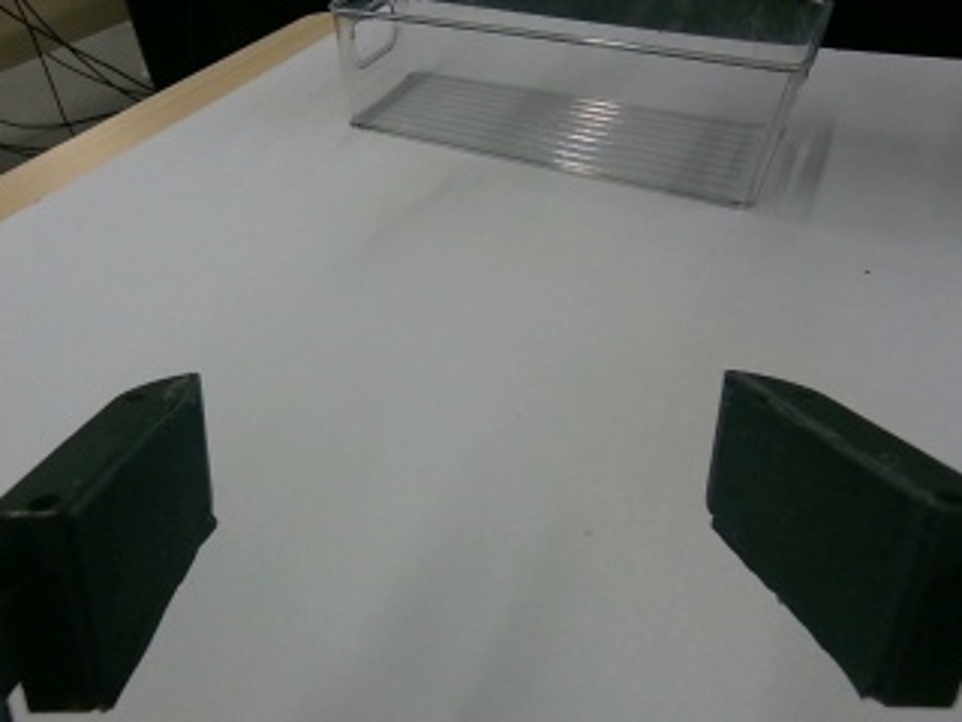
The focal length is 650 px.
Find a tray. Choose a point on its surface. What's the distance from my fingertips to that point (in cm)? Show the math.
Where the fingertips would meet: pixel (468, 398), depth ~ 11.2 cm
Tray: pixel (584, 91), depth ~ 35.2 cm
Ahead = object depth - fingertip depth = 35.2 - 11.2 = 24.0 cm
Right of the fingertips ~ 8.7 cm
Down from the fingertips ~ -15.2 cm
Total distance = sqrt(ahead**2 + right**2 + down**2) = sqrt(24.0**2 + 8.7**2 + (-15.2)**2) = 29.7 cm
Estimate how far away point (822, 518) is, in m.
0.08
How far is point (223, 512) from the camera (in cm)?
22.3
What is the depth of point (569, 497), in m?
0.22
